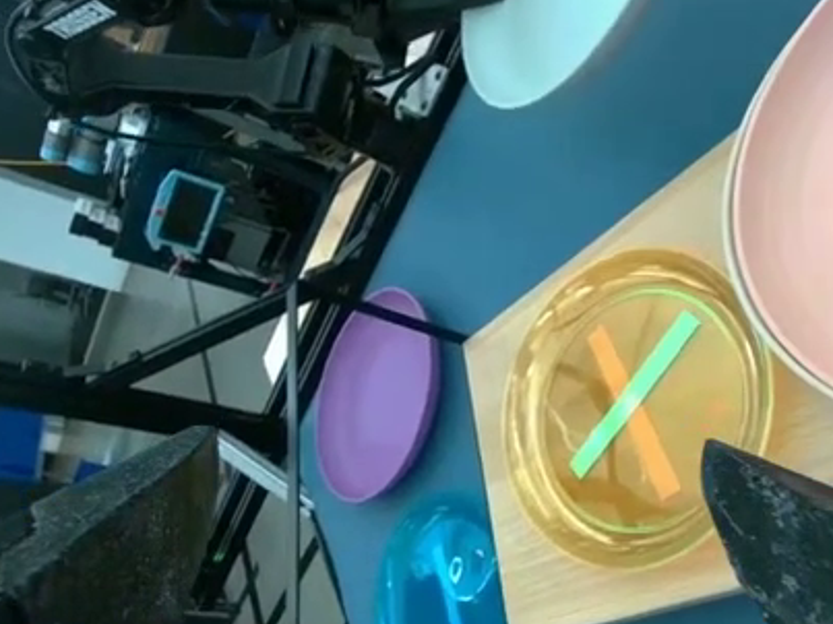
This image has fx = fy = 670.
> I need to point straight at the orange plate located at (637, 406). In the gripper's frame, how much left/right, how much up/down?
116 mm right, 95 mm down
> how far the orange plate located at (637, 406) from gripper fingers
254 mm
